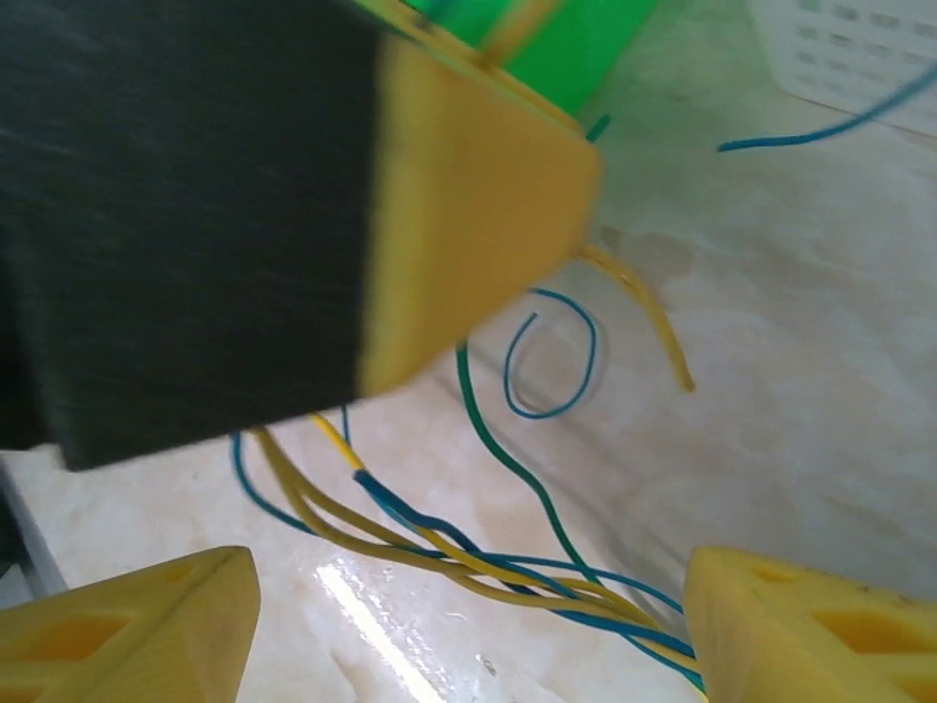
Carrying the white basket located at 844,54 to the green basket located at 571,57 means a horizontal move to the left in the frame.
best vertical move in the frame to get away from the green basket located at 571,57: down
